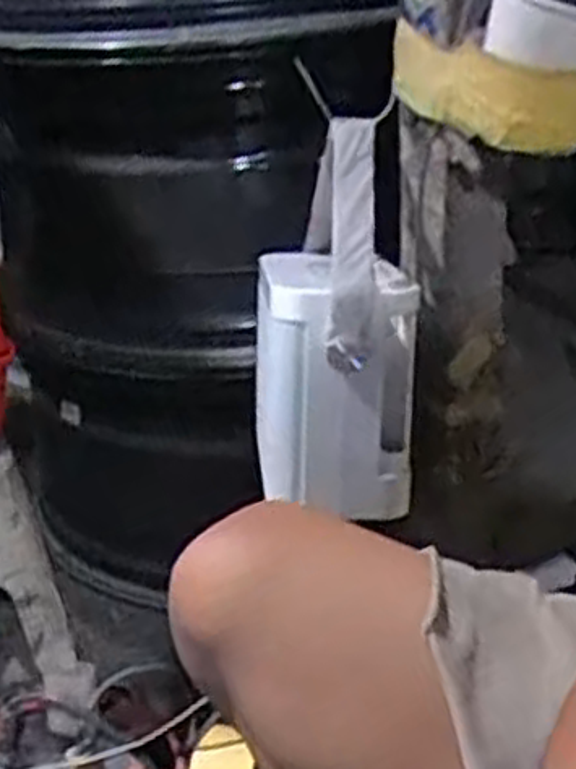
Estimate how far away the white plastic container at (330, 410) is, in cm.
70.7
